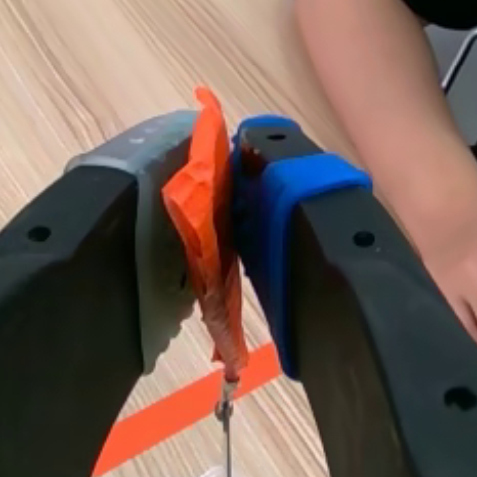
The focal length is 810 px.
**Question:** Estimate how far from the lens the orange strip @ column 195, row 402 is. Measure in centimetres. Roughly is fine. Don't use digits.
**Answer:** forty-three centimetres

